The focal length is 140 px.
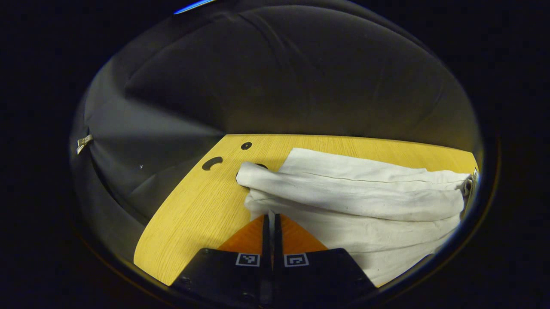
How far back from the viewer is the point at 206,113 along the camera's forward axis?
249 mm

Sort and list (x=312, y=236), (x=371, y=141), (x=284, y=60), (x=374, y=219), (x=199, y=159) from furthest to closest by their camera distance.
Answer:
(x=199, y=159) > (x=371, y=141) > (x=284, y=60) > (x=374, y=219) > (x=312, y=236)

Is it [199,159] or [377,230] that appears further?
[199,159]

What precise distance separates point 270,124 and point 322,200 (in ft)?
0.615

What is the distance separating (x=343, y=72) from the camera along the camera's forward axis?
0.133 m

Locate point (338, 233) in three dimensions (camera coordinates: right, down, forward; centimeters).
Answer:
(6.8, 9.2, 11.2)

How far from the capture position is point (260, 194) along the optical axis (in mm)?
169

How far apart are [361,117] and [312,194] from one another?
17.2 centimetres

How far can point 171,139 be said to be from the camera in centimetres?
28.3

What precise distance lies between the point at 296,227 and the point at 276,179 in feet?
0.233

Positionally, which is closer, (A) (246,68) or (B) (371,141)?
(A) (246,68)

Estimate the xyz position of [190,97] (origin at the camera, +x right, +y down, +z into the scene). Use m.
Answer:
(-0.163, -0.132, 0.208)

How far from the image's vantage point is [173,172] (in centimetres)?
34.0

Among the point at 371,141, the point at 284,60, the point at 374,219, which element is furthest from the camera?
the point at 371,141

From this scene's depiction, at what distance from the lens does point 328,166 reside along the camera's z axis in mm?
197

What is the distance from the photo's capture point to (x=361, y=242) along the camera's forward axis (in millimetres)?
96

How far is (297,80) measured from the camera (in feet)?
0.535

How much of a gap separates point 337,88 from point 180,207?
312 millimetres

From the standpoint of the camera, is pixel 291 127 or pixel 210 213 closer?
pixel 210 213

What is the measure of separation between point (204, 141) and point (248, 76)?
0.228 m

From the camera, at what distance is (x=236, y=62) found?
145mm

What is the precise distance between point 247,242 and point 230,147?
0.235 m

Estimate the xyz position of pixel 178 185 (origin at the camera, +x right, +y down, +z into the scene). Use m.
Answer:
(-0.180, 0.061, 0.207)
